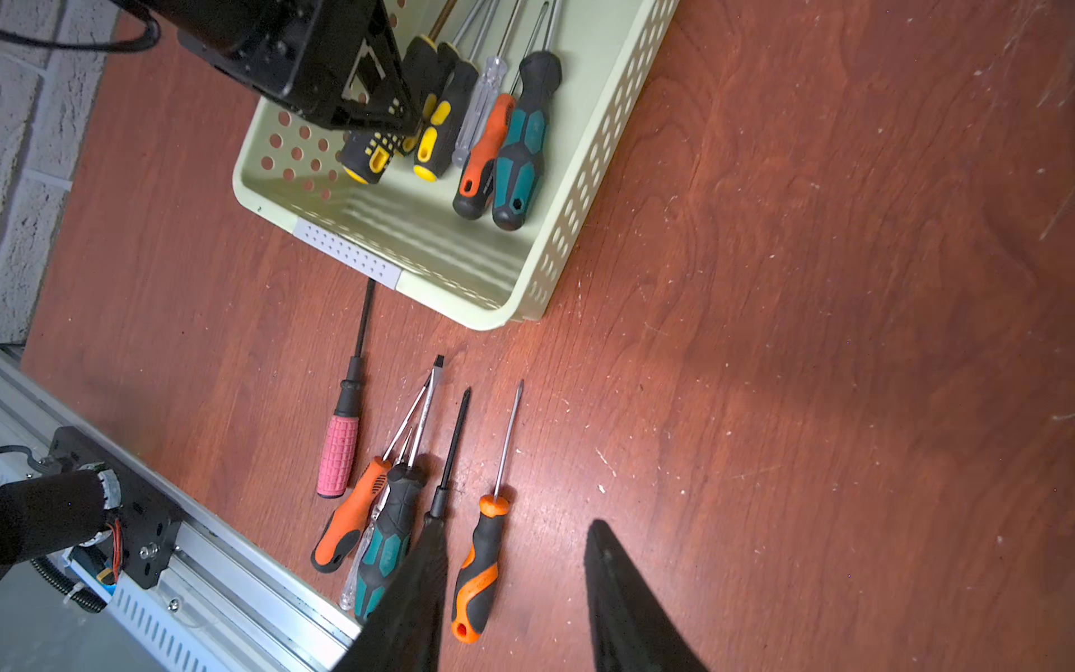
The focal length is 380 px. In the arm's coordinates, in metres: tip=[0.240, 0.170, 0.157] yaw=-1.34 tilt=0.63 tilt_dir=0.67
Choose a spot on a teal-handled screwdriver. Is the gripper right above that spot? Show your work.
Teal-handled screwdriver: pixel (389, 542)
Spot straight below the gripper: (595, 442)
Error right in the picture ≈ -0.136 m
Error up in the picture ≈ -0.067 m
Picture right, in the arm's axes = (cos(yaw), sin(yaw)) = (cos(-1.34), sin(-1.34)) = (0.229, -0.973)
Picture up, in the arm's axes = (-sin(yaw), cos(yaw)) = (0.973, 0.229)
Move = error right * picture right + error up * picture up = -0.136 * (0.229, -0.973) + (-0.067) * (0.973, 0.229) = (-0.096, 0.117) m
Goal = tip + move = (0.240, 0.170) + (-0.096, 0.117) = (0.144, 0.287) m
Distance to move = sqrt((-0.096)^2 + 0.117^2) = 0.151 m
Lined up (within 0.02 m)? 0.151 >= 0.02, so no
